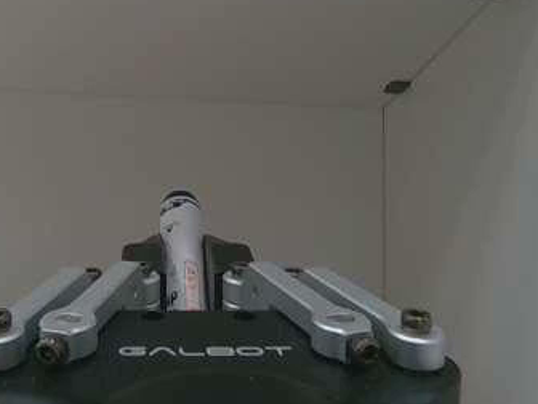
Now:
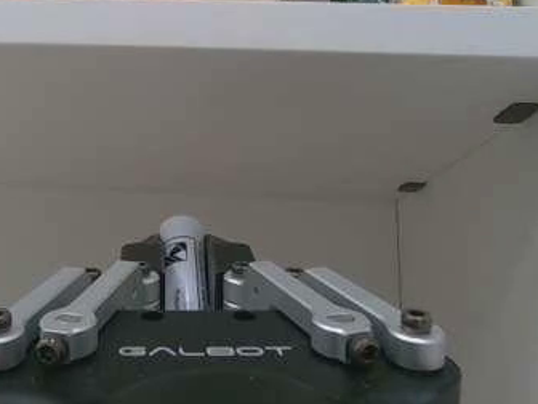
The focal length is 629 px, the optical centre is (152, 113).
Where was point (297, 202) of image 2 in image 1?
[283, 108]
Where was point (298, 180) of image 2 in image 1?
[283, 79]
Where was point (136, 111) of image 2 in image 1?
out of view
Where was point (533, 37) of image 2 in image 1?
out of view
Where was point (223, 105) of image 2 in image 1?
out of view
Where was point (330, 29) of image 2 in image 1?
out of view
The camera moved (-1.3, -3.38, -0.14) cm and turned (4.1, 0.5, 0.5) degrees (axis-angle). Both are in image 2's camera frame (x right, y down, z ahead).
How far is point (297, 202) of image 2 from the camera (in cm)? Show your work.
Match in image 1: (283, 108)
Lens distortion: small
Corrected for the turn = (283, 108) rotated by (-4.1, -0.5, -0.5) degrees = (278, 152)
Parallax in y = 152 − 202 = -50 px
Pixels from centre = 152 − 113 = 39 px
Depth = (focal length × move down − pixels from centre × move ahead) ÷ parallax = (629 × (-3.38) − 39 × (-0.14)) ÷ (-50) = (-2126.02 − (-5.46)) ÷ (-50) = -2120.56 ÷ (-50) = 42.4 cm
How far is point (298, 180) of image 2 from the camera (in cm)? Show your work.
Match in image 1: (283, 79)
Lens distortion: small
Corrected for the turn = (283, 79) rotated by (-4.1, -0.5, -0.5) degrees = (277, 123)
Parallax in y = 123 − 180 = -57 px
Pixels from centre = 123 − 113 = 10 px
Depth = (focal length × move down − pixels from centre × move ahead) ÷ parallax = (629 × (-3.38) − 10 × (-0.14)) ÷ (-57) = (-2126.02 − (-1.4)) ÷ (-57) = -2124.62 ÷ (-57) = 37.3 cm
